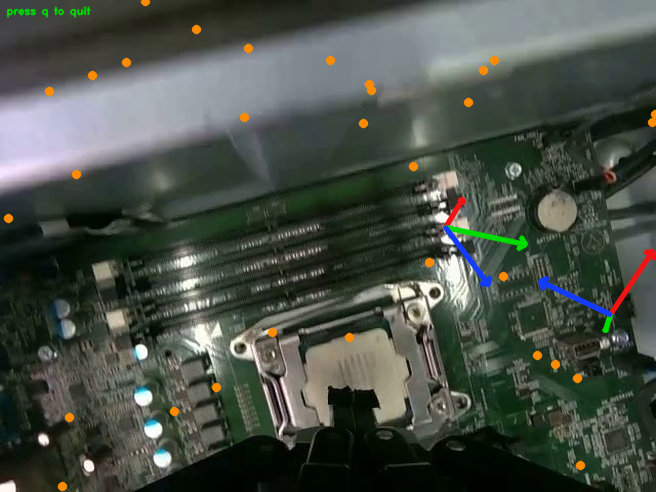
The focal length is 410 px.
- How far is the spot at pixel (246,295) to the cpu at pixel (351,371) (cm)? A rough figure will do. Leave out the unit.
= 6
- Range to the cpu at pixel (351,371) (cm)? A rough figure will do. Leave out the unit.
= 19
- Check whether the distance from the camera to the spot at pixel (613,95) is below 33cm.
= Yes
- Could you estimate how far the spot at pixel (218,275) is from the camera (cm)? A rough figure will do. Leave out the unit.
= 19
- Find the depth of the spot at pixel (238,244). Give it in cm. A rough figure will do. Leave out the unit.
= 19
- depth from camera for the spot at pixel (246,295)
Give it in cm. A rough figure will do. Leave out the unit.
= 19
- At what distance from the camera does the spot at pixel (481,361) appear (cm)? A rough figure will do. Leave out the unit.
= 20
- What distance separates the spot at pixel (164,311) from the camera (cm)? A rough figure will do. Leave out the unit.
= 18
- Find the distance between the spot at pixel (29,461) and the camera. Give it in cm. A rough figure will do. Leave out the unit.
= 17
